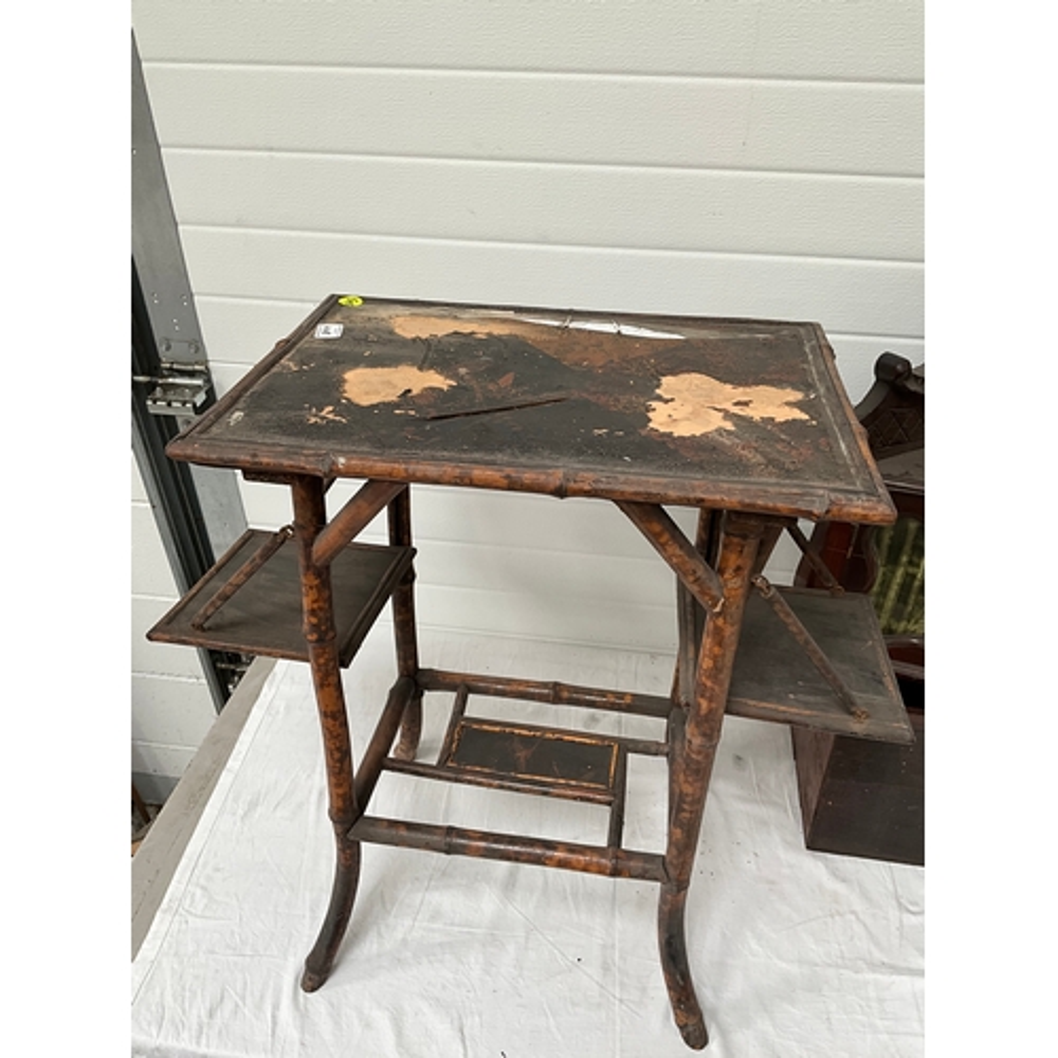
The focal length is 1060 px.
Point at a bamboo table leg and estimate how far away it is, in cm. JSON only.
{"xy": [701, 760], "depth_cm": 102.4}
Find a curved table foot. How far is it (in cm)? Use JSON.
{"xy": [680, 968], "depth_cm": 115.4}
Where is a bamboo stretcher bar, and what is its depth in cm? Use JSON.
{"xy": [511, 849], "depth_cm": 114.1}
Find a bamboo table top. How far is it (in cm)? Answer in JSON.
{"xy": [551, 405], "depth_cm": 97.0}
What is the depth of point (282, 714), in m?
1.53
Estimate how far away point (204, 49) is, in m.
1.23
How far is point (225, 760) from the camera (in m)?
1.49
